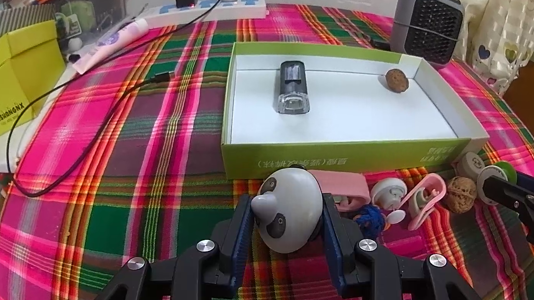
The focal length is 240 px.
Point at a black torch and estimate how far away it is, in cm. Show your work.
Position in the image: (292, 87)
Edges: (278, 87), (307, 87)
Size in pixels = 307 - 278 = 29 px
True size ≈ 2.5 cm
Depth = focal length · true size / size in pixels = 240 · 2.5 / 29 = 20.7 cm
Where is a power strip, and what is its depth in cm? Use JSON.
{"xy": [203, 6], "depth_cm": 36.2}
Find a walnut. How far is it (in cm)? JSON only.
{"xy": [397, 79], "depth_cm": 23.9}
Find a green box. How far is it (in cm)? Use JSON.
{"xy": [343, 155], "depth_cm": 15.0}
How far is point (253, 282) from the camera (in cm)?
11.3
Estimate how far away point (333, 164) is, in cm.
15.5
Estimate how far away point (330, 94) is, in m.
0.23
